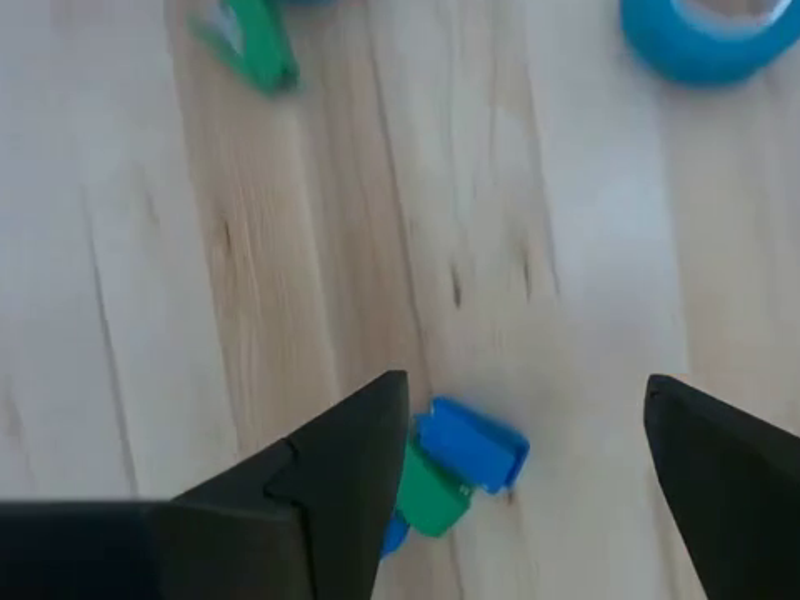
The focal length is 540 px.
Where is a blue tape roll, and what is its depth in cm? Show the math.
Position in the image: (707, 50)
Endpoints: (630, 43), (792, 43)
Apparent size = 792 - 630 = 162 px
Real size ~ 5.0 cm
Distance = focal length * real size / apparent size = 540 * 5.0 / 162 = 16.7 cm
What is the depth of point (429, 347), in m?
0.203
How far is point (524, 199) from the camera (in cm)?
19.8
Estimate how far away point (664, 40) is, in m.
0.174
